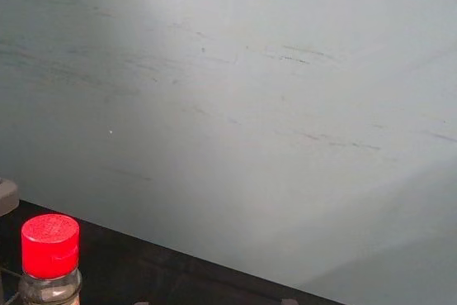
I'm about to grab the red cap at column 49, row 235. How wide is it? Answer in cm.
Looks like 2.7 cm.

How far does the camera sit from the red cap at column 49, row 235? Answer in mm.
It's 168 mm away.

